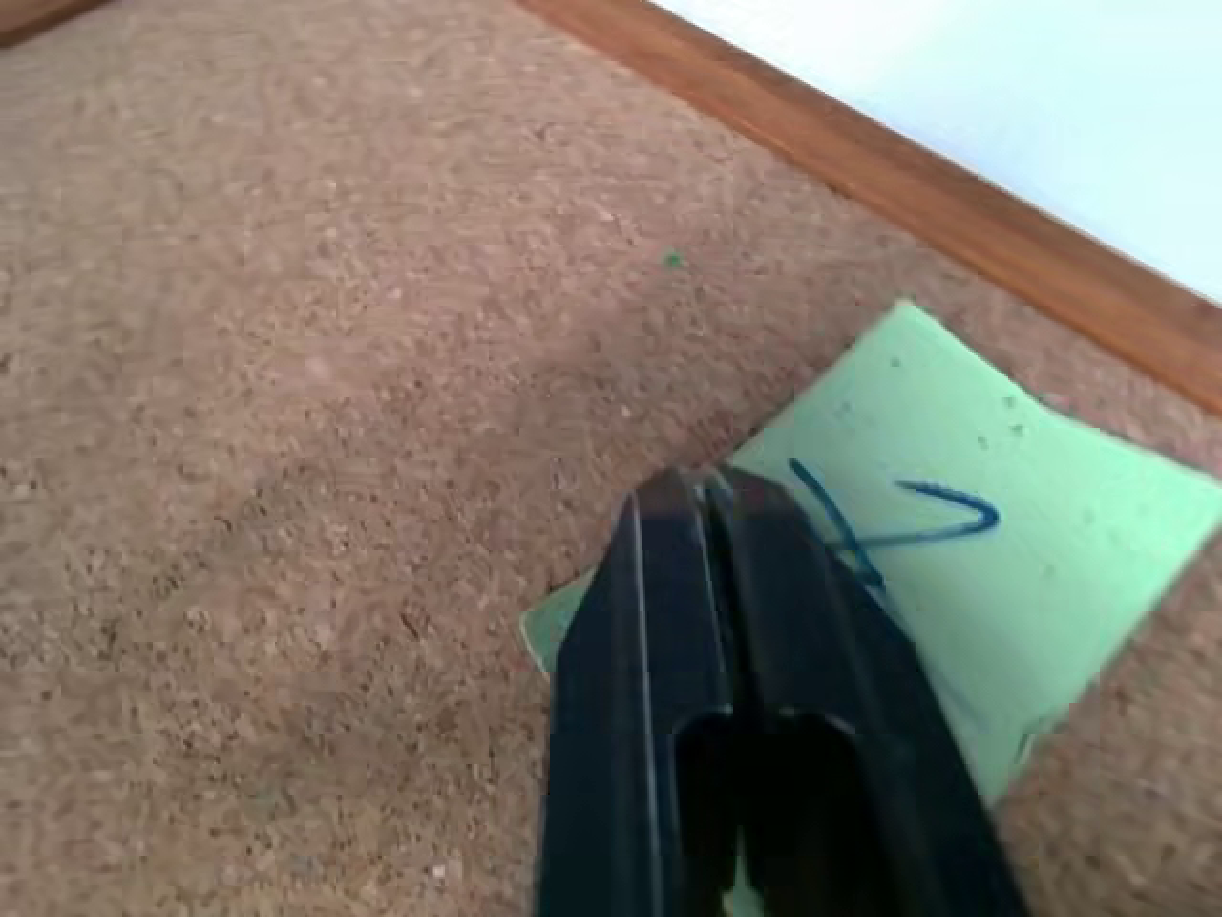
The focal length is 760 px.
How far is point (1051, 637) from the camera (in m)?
0.091
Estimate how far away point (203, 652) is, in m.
0.097
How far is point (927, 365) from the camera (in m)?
0.112
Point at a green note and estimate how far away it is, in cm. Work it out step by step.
Pixel: (993, 554)
Edge pixels: (803, 396), (1116, 652)
Apparent span = √((1116 - 803)² + (652 - 396)²) = 404 px
Physical span ≈ 5.1 cm
Depth = focal length × physical span / apparent span = 760 × 5.1 / 404 = 9.6 cm
